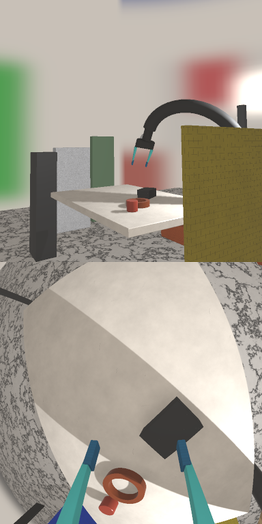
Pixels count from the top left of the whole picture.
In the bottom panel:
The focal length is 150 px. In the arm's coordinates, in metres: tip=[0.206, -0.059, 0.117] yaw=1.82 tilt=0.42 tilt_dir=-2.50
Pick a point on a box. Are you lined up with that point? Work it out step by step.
Box: pixel (171, 428)
Spot straight below the gripper: (156, 407)
Offset right in the picture ≈ 0.029 m
Offset up in the picture ≈ -0.026 m
Picture right, in the arm's axes = (cos(yaw), sin(yaw)) = (cos(1.82), sin(1.82)) = (-0.247, 0.969)
Picture up, in the arm's axes = (-sin(yaw), cos(yaw)) = (-0.969, -0.247)
Move = offset right * picture right + offset up * picture up = 0.029 * (-0.247, 0.969) + (-0.026) * (-0.969, -0.247) = (0.018, 0.035) m
Target = tip + move = (0.206, -0.059) + (0.018, 0.035) = (0.224, -0.024) m
Distance to move = sqrt(0.018^2 + 0.035^2) = 0.039 m
Lined up (within 0.02 m)? 0.039 >= 0.02, so no
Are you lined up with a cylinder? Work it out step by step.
Cylinder: pixel (108, 505)
Spot straight below the gripper: (156, 407)
Offset right in the picture ≈ -0.122 m
Offset up in the picture ≈ -0.267 m
Picture right, in the arm's axes = (cos(yaw), sin(yaw)) = (cos(1.82), sin(1.82)) = (-0.247, 0.969)
Picture up, in the arm's axes = (-sin(yaw), cos(yaw)) = (-0.969, -0.247)
Move = offset right * picture right + offset up * picture up = -0.122 * (-0.247, 0.969) + (-0.267) * (-0.969, -0.247) = (0.289, -0.052) m
Target = tip + move = (0.206, -0.059) + (0.289, -0.052) = (0.495, -0.111) m
Distance to move = sqrt(0.289^2 + (-0.052)^2) = 0.294 m
Lined up (within 0.02 m)? 0.294 >= 0.02, so no
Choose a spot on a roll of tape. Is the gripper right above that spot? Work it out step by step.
Roll of tape: pixel (129, 477)
Spot straight below the gripper: (156, 407)
Offset right in the picture ≈ -0.057 m
Offset up in the picture ≈ -0.159 m
Picture right, in the arm's axes = (cos(yaw), sin(yaw)) = (cos(1.82), sin(1.82)) = (-0.247, 0.969)
Picture up, in the arm's axes = (-sin(yaw), cos(yaw)) = (-0.969, -0.247)
Move = offset right * picture right + offset up * picture up = -0.057 * (-0.247, 0.969) + (-0.159) * (-0.969, -0.247) = (0.168, -0.016) m
Target = tip + move = (0.206, -0.059) + (0.168, -0.016) = (0.374, -0.075) m
Distance to move = sqrt(0.168^2 + (-0.016)^2) = 0.169 m
Lined up (within 0.02 m)? 0.169 >= 0.02, so no
